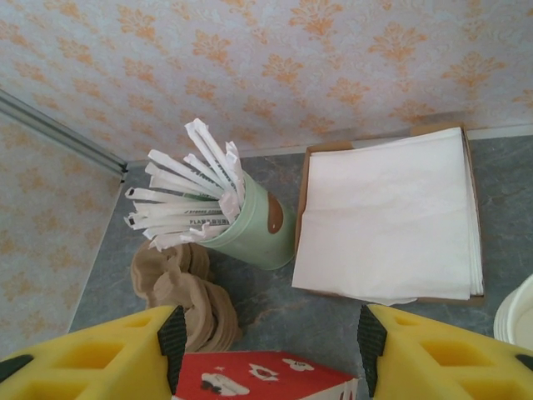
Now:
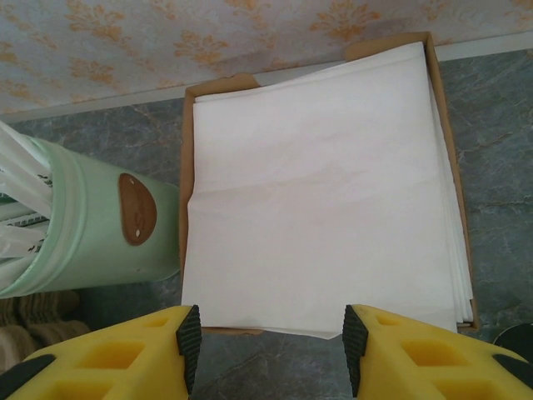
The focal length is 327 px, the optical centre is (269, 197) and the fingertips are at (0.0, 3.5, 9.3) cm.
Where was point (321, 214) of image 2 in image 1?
[388, 227]
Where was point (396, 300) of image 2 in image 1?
[433, 280]
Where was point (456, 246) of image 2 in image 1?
[475, 249]
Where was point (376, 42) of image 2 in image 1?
[431, 126]
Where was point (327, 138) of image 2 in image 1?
[395, 182]
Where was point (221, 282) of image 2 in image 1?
[320, 264]
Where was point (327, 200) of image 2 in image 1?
[392, 218]
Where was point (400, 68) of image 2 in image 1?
[445, 142]
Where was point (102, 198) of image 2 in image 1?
[262, 202]
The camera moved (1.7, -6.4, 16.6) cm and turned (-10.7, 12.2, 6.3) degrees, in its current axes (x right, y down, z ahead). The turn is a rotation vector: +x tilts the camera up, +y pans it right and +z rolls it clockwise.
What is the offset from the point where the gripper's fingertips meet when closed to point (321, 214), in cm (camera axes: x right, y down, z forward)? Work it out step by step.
Match in image 1: (388, 227)
Lens distortion: small
Corrected for the turn = (388, 227) rotated by (10.7, -12.2, -6.3) degrees = (313, 157)
Disparity in y = 157 - 214 = -57 px
Pixels from centre = 157 - 197 = -40 px
Depth = (focal length · move down - pixels from centre · move ahead) / disparity = (327 · (-6.4) - (-40) · 16.6) / (-57) = (-2092.8 - (-664)) / (-57) = -1428.8 / (-57) = 25.1 cm
Right of the camera = (x - centre x) · depth / focal length = (321 - 269) · 25.1 / 327 = 4.0 cm
Down from the camera = (y - centre y) · depth / focal length = (214 - 197) · 25.1 / 327 = 1.3 cm
Offset = (right, down, depth) - fingertips = (4.0, 1.3, 25.1) - (0.0, 3.5, 9.3) = (4.0, -2.2, 15.8) cm
Would closing now pinch that exact spot? no
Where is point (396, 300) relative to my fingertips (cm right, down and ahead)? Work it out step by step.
Match in image 1: (433, 280)
Lens distortion: small
Corrected for the turn = (433, 280) rotated by (10.7, -12.2, -6.3) degrees = (354, 200)
Disparity in y = 200 - 300 = -100 px
Pixels from centre = 200 - 197 = 3 px
Depth = (focal length · move down - pixels from centre · move ahead) / disparity = (327 · (-6.4) - 3 · 16.6) / (-100) = (-2092.8 - 49.8) / (-100) = -2142.6 / (-100) = 21.4 cm
Right of the camera = (x - centre x) · depth / focal length = (396 - 269) · 21.4 / 327 = 8.3 cm
Down from the camera = (y - centre y) · depth / focal length = (300 - 197) · 21.4 / 327 = 6.7 cm
Offset = (right, down, depth) - fingertips = (8.3, 6.7, 21.4) - (0.0, 3.5, 9.3) = (8.3, 3.2, 12.1) cm
Would closing now pinch that exact spot? no
